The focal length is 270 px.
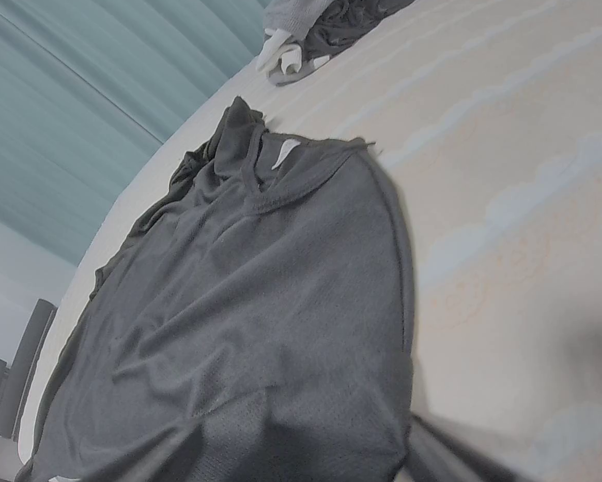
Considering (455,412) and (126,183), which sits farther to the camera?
(126,183)

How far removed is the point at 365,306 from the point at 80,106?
2.05 m

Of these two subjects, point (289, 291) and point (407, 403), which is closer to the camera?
point (407, 403)

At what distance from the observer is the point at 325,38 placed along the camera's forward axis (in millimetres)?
345

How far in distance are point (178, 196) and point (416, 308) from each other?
36.2 cm

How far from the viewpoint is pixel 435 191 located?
123 millimetres

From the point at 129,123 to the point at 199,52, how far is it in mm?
620

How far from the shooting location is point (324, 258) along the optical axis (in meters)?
0.13

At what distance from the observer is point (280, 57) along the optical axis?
0.37 m

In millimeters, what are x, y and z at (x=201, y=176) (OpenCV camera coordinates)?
(-116, -78, 304)

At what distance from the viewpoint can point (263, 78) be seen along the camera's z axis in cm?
56.4

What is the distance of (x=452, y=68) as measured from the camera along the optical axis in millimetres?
177

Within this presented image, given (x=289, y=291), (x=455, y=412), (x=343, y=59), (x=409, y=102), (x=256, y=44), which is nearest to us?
(x=455, y=412)

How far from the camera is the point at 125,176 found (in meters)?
1.70

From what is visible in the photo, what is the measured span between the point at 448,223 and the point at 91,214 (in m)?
2.47

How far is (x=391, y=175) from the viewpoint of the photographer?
0.15 meters

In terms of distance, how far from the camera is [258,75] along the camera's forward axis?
2.116ft

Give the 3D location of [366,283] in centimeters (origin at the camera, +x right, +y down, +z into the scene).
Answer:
(2.8, 1.8, 11.2)

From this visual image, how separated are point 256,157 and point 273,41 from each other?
0.23 metres

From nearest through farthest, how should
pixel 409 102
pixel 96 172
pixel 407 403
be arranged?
pixel 407 403 → pixel 409 102 → pixel 96 172

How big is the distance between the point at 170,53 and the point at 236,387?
176.2cm

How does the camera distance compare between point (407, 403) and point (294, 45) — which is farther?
point (294, 45)

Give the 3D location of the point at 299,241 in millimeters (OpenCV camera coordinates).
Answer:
(-1, 0, 147)
